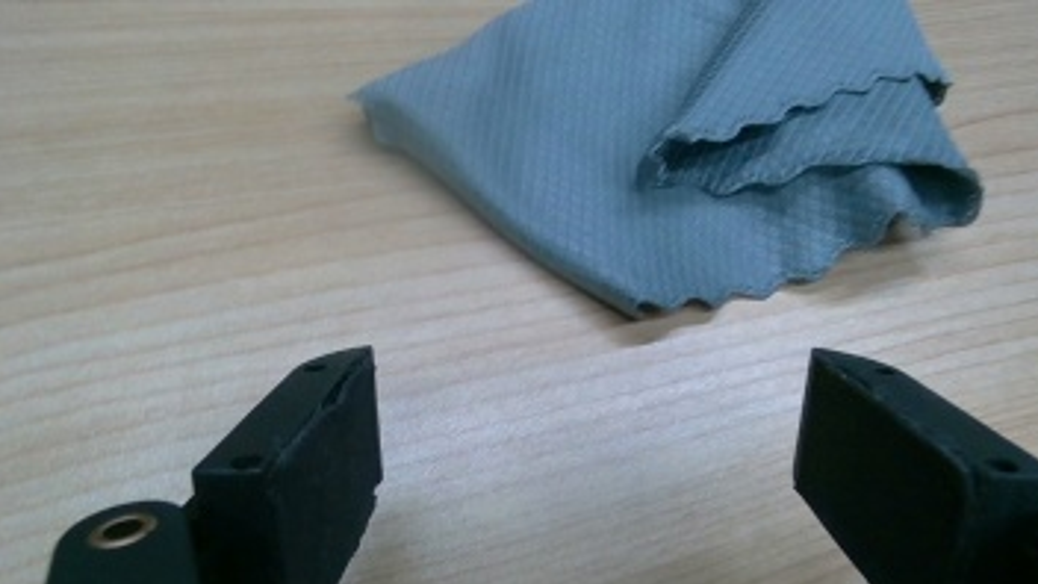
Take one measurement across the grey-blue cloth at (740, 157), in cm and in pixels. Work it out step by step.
Physical span ≈ 12.8 cm
Endpoints: (414, 157), (962, 157)
Apparent span = 962 − 414 = 548 px
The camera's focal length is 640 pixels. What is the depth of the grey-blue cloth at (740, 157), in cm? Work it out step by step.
Distance from the camera = focal length × physical span / apparent span = 640 × 12.8 / 548 = 14.9 cm
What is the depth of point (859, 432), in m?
0.083
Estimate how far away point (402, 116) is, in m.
0.153
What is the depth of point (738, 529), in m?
0.118
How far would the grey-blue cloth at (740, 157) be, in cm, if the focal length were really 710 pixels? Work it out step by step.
Distance from the camera = focal length × physical span / apparent span = 710 × 12.8 / 548 = 16.6 cm
